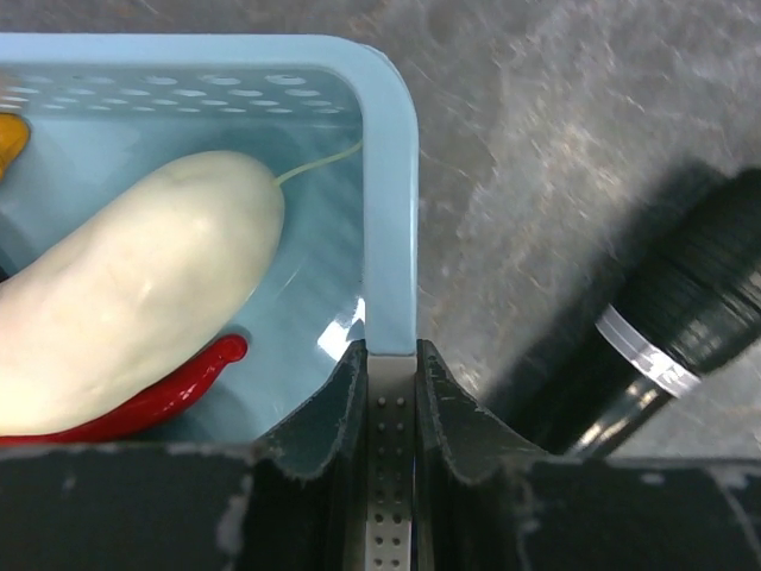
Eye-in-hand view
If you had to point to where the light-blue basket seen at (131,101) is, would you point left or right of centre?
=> Left
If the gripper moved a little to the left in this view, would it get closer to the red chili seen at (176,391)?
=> Yes
